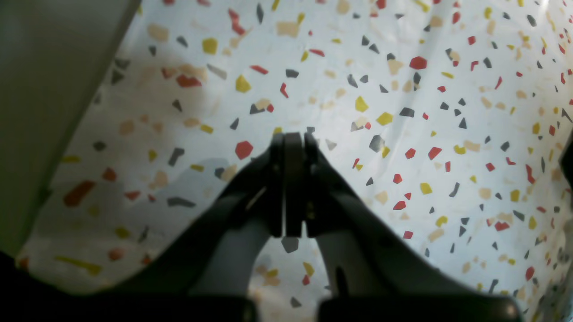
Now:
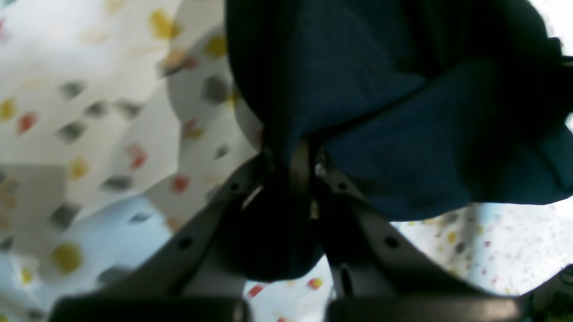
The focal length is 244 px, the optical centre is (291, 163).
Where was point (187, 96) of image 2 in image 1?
[359, 144]
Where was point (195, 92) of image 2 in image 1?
[364, 143]
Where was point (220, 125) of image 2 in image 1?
[372, 165]
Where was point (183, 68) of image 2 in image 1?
[361, 128]
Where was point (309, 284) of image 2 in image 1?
hidden
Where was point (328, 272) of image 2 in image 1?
hidden
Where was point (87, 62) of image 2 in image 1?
[318, 118]
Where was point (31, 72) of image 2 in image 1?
[294, 119]
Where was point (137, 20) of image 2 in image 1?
[346, 101]
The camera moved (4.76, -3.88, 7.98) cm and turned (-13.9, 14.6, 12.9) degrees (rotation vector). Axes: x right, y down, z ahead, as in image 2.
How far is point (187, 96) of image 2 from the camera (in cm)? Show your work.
Match in image 1: (359, 144)
Lens distortion: small
Corrected for the turn = (359, 144) rotated by (13.9, -14.6, -12.9) degrees = (284, 76)
Disparity in x = 284 - 187 = 97 px
Pixels from centre = 284 - 291 = -7 px
Depth = (focal length * move right - pixels from centre * move ahead) / disparity = (244 * 4.76 - (-7) * 7.98) / 97 = (1161.44 - (-55.86)) / 97 = 1217.3 / 97 = 12.5 cm
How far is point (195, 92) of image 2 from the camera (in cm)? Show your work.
Match in image 1: (364, 143)
Lens distortion: small
Corrected for the turn = (364, 143) rotated by (13.9, -14.6, -12.9) degrees = (289, 74)
Disparity in x = 289 - 195 = 94 px
Pixels from centre = 289 - 291 = -2 px
Depth = (focal length * move right - pixels from centre * move ahead) / disparity = (244 * 4.76 - (-2) * 7.98) / 94 = (1161.44 - (-15.96)) / 94 = 1177.4 / 94 = 12.5 cm
